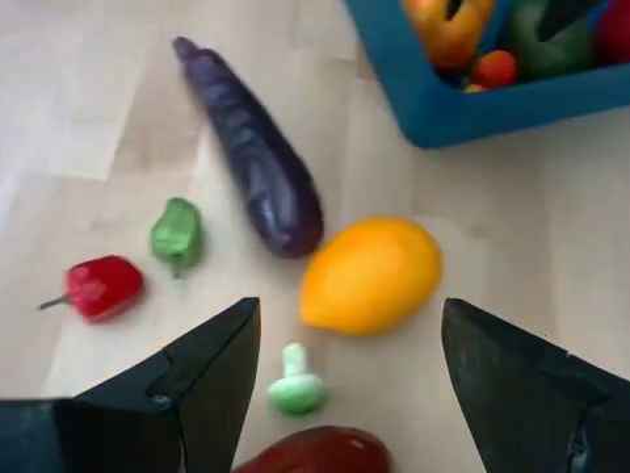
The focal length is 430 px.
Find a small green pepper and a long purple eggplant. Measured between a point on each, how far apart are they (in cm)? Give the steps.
Small green pepper: at (177, 230), depth ≈ 22.5 cm
Long purple eggplant: at (251, 145), depth ≈ 23.3 cm
Difference across the image ≈ 6.0 cm
Depth difference = 23.3 - 22.5 = 0.8 cm
Distance = √(difference across the image² + depth difference²) = √(6.0² + 0.8²) = 6.1 cm
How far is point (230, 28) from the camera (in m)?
0.31
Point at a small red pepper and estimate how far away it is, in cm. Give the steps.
Pixel: (101, 285)
Edges: (68, 270), (113, 314)
Span in pixels = √((113 - 68)² + (314 - 270)²) = 63 px
True span ≈ 3.0 cm
Depth = focal length × true span / span in pixels = 430 × 3.0 / 63 = 20.5 cm
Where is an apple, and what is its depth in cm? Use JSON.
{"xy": [316, 452], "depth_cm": 17.1}
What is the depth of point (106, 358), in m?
0.22
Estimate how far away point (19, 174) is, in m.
0.25
